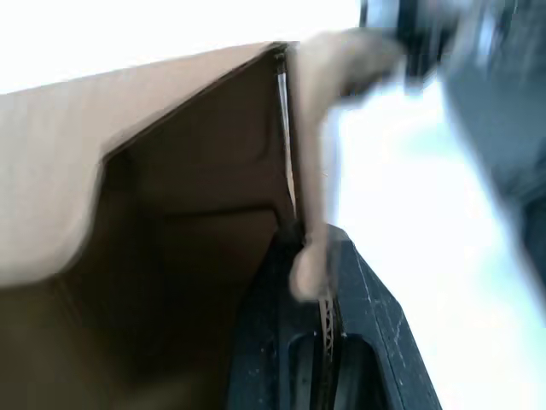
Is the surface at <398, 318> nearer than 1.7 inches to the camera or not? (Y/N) N.
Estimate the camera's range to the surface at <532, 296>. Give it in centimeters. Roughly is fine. 27 centimeters.
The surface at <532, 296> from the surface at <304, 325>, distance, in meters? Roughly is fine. 0.29 meters.
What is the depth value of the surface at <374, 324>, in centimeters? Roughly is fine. 6 centimeters.
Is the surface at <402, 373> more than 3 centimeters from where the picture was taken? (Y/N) Y.
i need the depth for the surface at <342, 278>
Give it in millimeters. 68 millimeters.
